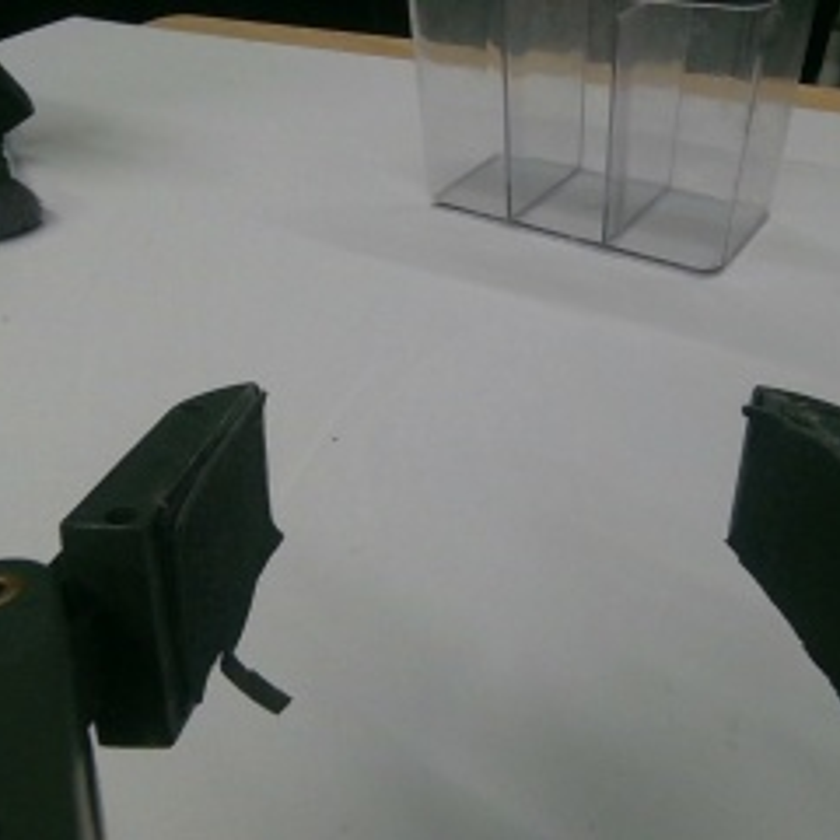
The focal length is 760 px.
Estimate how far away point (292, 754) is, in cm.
15.2
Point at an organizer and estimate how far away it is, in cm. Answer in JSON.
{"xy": [607, 103], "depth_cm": 24.6}
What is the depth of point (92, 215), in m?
0.34
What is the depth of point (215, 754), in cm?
15.3
